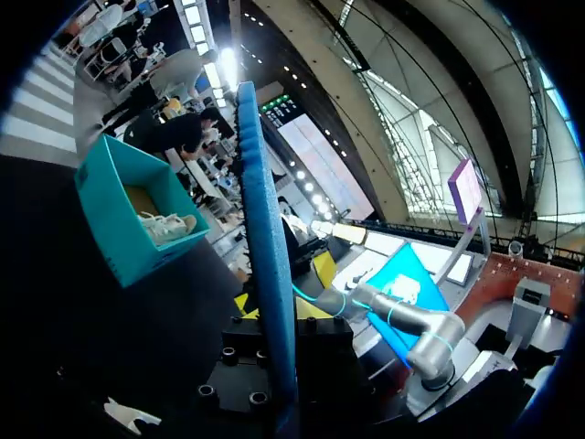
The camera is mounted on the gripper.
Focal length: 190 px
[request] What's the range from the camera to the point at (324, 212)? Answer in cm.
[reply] Approximately 698.7cm.
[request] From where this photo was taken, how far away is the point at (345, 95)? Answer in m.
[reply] I'd estimate 4.648m.
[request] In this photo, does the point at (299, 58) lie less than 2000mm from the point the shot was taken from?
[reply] no
